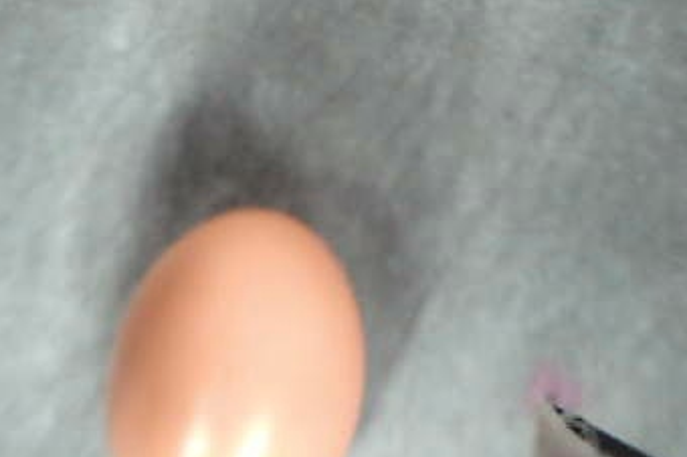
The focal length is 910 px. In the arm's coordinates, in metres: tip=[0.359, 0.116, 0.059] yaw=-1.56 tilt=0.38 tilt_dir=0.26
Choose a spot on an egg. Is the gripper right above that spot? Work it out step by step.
Egg: at (239, 383)
Spot straight below the gripper: (248, 411)
Error right in the image ≈ -0.002 m
Error up in the image ≈ 0.005 m
Image right, in the arm's axes = (cos(yaw), sin(yaw)) = (cos(-1.56), sin(-1.56)) = (0.011, -1.000)
Image up, in the arm's axes = (-sin(yaw), cos(yaw)) = (1.000, 0.011)
Move = error right × image right + error up × image up = -0.002 × (0.011, -1.000) + 0.005 × (1.000, 0.011) = (0.005, 0.002) m
Goal = tip + move = (0.359, 0.116) + (0.005, 0.002) = (0.364, 0.118) m
Length of the move = √(0.005² + 0.002²) = 0.005 m
Lined up (within 0.02 m)? 0.005 < 0.02, so yes
